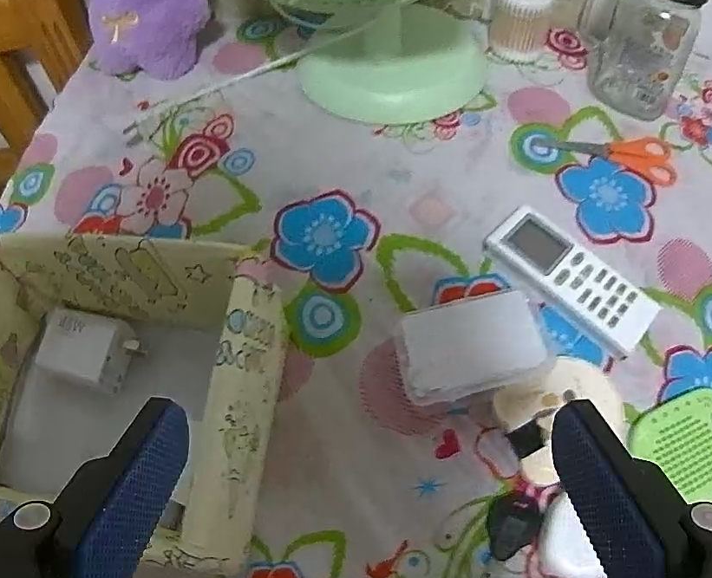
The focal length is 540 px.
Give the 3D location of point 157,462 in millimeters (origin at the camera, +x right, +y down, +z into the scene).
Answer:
(-40, 35, 99)

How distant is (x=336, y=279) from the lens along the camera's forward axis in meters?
0.355

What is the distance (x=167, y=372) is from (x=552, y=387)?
0.773 feet

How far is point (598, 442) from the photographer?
9.5 centimetres

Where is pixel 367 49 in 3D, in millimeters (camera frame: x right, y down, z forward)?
(9, -207, 432)

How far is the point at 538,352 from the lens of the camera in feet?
0.921

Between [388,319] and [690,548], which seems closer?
[690,548]

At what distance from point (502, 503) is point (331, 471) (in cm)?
9.8

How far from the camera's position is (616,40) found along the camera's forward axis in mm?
368

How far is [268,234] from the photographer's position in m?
0.375

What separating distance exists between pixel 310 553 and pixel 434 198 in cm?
25.5

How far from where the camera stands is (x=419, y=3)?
0.498 metres

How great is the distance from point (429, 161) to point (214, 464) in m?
0.281

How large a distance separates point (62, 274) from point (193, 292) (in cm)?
8.9

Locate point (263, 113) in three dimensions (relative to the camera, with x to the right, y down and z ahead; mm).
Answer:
(-81, -152, 442)

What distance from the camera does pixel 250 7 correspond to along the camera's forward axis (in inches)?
20.24

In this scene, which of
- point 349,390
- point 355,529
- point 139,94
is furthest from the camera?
point 139,94

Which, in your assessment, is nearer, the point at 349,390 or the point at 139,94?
the point at 349,390

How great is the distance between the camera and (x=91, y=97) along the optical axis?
478mm

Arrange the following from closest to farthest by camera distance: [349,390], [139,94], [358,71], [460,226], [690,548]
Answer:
[690,548], [349,390], [460,226], [358,71], [139,94]

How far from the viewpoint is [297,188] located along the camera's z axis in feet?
1.297

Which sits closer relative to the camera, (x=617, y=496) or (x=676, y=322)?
(x=617, y=496)

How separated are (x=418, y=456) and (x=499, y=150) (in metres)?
0.245
